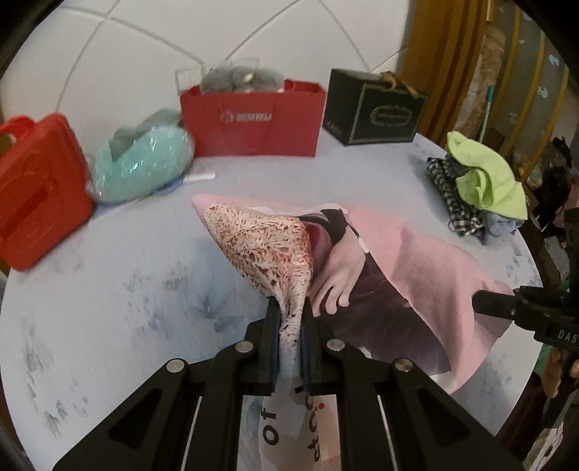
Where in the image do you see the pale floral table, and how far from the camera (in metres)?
(109,290), 0.255 metres

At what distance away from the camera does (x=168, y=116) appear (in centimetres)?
36.8

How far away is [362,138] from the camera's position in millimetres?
488

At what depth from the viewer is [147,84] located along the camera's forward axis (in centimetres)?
41.3

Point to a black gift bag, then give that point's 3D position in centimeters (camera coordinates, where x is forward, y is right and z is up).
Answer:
[376,109], at (42.6, 20.7, 31.3)

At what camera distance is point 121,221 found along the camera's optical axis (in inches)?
12.92

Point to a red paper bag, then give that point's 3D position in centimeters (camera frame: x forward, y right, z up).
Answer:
(253,116), at (36.3, -6.4, 23.4)

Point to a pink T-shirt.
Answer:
(427, 254)

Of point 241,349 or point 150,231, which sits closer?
point 241,349

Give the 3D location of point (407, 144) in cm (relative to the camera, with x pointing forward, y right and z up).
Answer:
(54.0, 34.7, 28.6)

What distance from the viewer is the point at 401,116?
0.464 metres

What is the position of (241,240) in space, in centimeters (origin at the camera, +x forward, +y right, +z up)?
(13.5, -2.9, 0.1)

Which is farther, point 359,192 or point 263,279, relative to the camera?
point 359,192

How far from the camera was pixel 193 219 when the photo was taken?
13.36 inches

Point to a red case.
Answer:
[40, 192]

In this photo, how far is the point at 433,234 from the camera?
1.140 ft

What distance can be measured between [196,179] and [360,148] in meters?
0.382

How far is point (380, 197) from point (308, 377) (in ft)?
1.273

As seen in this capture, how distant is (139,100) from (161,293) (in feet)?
1.864

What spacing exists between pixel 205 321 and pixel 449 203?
1.579 feet

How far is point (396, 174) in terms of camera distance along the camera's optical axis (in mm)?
442

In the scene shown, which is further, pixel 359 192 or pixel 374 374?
pixel 359 192

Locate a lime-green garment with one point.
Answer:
(485, 174)
